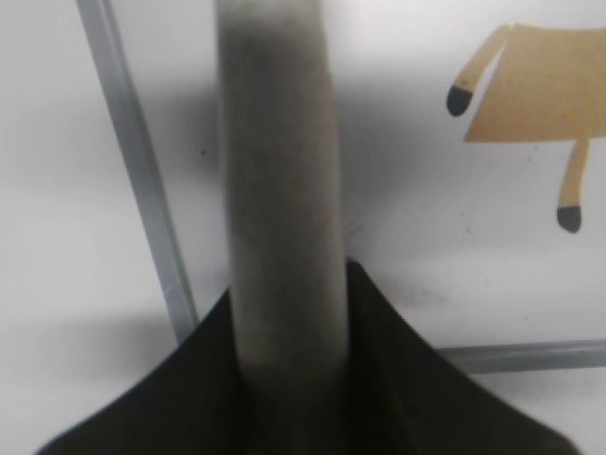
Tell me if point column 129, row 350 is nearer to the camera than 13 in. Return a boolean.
True
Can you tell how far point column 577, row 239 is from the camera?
Roughly 4.5 in.
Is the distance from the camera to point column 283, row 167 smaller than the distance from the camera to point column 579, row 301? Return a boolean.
True
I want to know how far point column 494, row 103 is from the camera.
Roughly 4.1 in.
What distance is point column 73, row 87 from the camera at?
Roughly 4.7 in.
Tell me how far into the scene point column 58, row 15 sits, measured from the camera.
Roughly 4.4 in.
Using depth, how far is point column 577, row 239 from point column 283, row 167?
Roughly 3.0 in.
